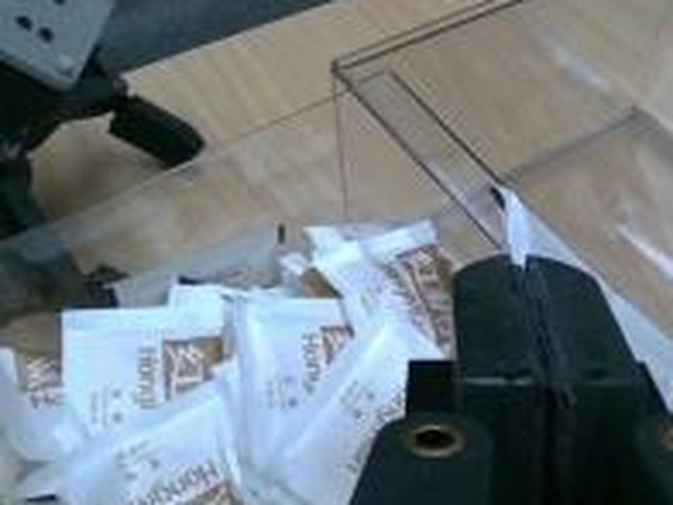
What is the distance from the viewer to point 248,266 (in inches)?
11.77

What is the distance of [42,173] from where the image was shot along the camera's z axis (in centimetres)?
40.7

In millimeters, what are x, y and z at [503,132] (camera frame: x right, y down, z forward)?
(81, -58, 356)

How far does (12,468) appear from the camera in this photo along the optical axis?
0.719 feet

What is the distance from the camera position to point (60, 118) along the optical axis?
35.4cm

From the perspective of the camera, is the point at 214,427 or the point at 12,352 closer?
the point at 214,427

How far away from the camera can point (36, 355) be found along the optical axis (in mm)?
266

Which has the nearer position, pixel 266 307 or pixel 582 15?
pixel 266 307

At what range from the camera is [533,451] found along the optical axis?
0.254ft

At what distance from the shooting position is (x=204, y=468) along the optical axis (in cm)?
22.3

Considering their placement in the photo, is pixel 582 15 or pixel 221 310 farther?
pixel 582 15

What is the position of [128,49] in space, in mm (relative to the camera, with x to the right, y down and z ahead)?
(-373, -372, 1455)

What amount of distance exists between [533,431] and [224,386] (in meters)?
0.165

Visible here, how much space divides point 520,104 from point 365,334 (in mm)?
157

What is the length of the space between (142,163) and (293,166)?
0.128 m

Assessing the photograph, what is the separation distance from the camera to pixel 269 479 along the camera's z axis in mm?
227
